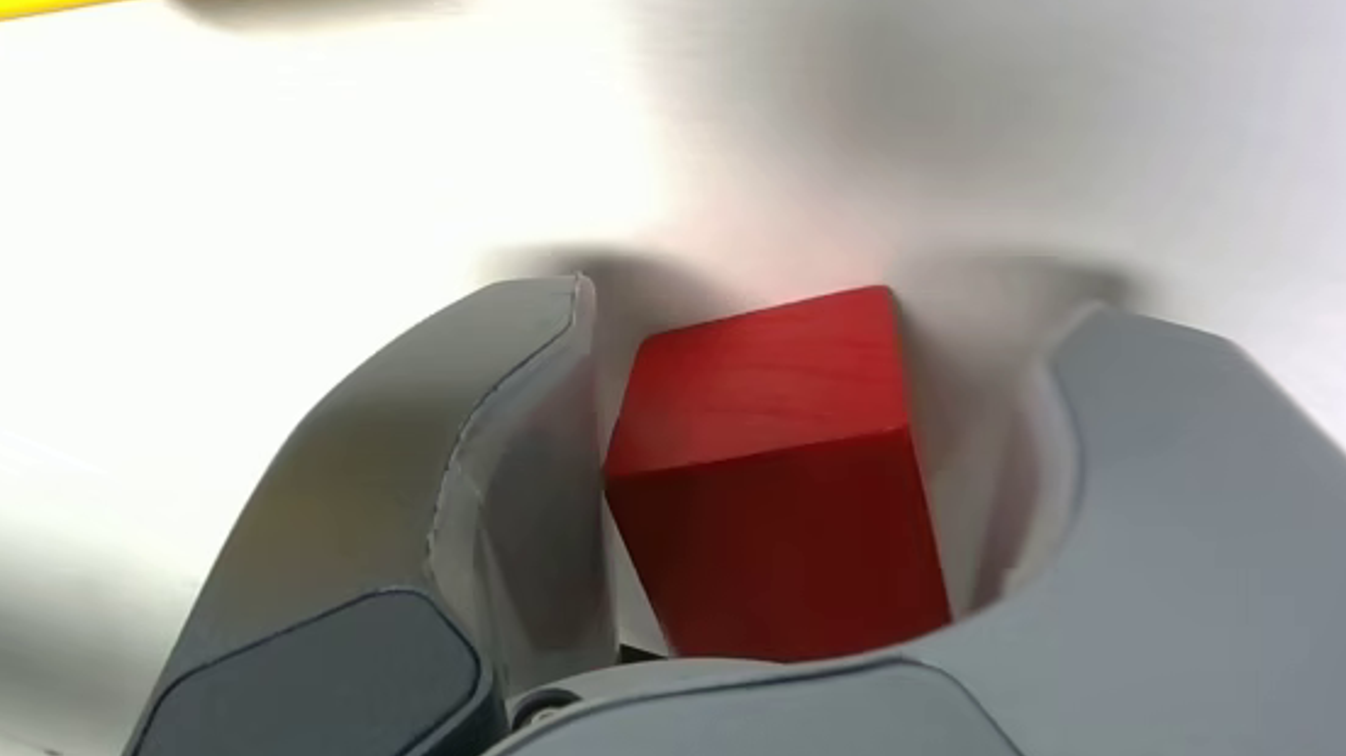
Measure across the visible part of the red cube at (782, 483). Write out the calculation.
True span ≈ 3.9 cm
Opposite edges: (612, 514), (917, 460)
Span in the image = √((917 - 612)² + (514 - 460)²) = 310 px
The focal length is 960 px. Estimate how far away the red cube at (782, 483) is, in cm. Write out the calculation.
Depth = focal length × true span / span in the image = 960 × 3.9 / 310 = 12.1 cm
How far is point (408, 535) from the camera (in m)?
0.081
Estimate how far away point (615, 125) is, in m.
0.142
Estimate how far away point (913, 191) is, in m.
0.139
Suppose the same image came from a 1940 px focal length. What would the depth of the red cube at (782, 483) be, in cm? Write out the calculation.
Depth = focal length × true span / span in the image = 1940 × 3.9 / 310 = 24.4 cm
